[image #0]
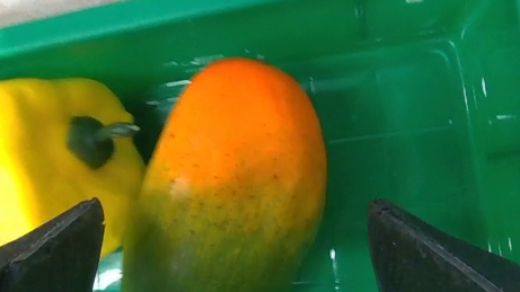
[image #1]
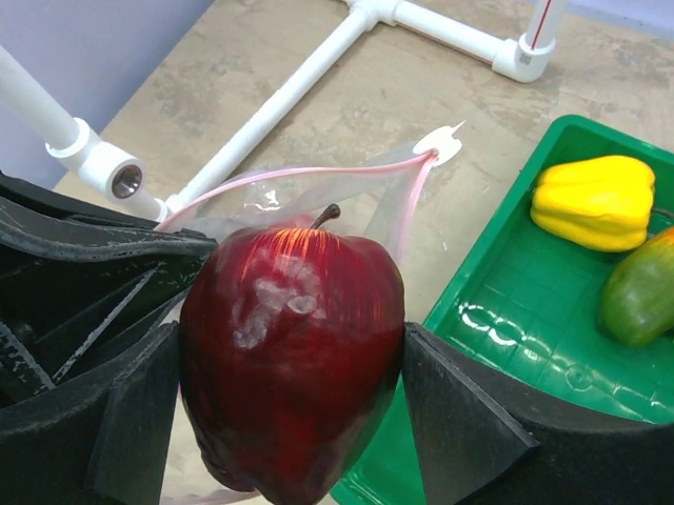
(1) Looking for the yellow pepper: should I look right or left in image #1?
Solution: right
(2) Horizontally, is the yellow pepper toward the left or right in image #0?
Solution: left
